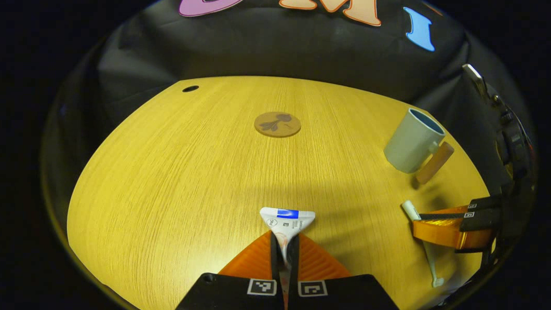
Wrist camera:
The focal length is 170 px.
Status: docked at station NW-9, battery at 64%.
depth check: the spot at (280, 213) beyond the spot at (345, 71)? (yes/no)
No.
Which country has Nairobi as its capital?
Kenya
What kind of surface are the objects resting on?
A light wood-grain table
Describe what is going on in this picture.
A gripper with orange fingers holds a white item with a blue patch above a table. A mug and a round coaster sit on the table, and another orange gripper is on the right. Colourful cut-out letters hang on a dark backdrop behind.
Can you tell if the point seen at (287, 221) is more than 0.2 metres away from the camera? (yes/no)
No.
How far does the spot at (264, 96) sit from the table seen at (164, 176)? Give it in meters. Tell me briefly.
Best guess: 0.315 metres.
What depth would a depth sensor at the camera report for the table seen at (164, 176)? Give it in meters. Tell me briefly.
Depth: 0.203 metres.
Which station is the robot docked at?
NW-9
